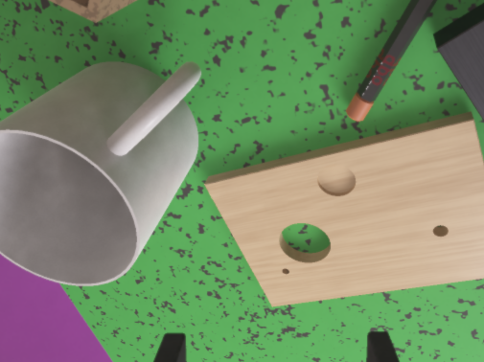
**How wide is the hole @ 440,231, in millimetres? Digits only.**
9

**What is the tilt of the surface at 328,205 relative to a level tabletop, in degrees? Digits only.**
0

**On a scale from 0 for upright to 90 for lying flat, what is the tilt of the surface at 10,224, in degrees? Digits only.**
1

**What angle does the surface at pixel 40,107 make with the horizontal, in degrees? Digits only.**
89

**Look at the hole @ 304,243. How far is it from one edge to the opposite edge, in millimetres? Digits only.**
33

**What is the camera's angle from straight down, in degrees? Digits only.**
39

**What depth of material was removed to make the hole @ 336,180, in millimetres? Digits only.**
3

